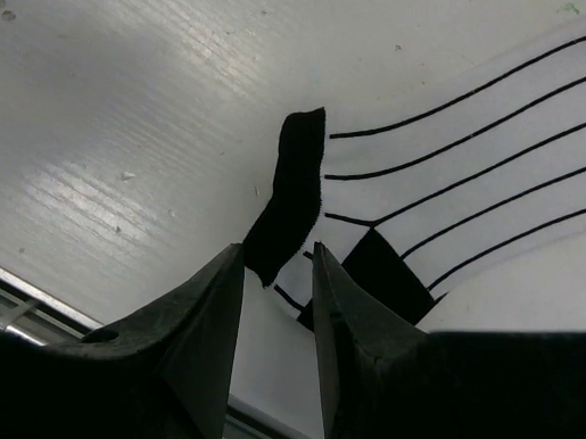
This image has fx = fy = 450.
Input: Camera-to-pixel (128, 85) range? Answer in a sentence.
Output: It's 17 cm away.
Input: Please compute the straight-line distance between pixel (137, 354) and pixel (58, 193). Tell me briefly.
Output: 13 cm
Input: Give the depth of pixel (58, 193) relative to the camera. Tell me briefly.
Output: Around 17 cm.
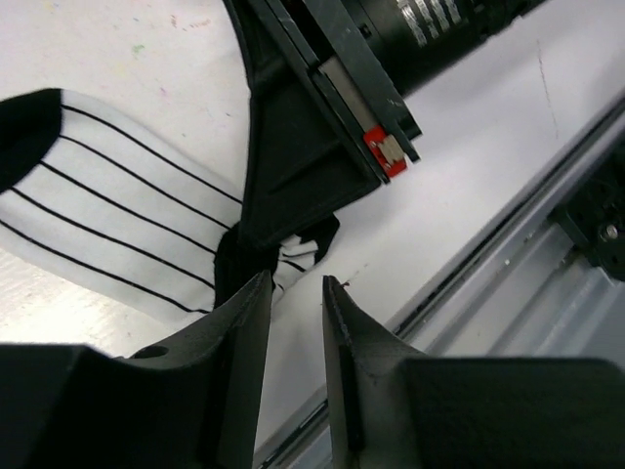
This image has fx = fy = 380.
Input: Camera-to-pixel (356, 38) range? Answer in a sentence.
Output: It's 13 cm away.
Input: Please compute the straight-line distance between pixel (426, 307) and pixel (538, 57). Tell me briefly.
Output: 27 cm
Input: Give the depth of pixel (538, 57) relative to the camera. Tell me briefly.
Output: Around 34 cm.
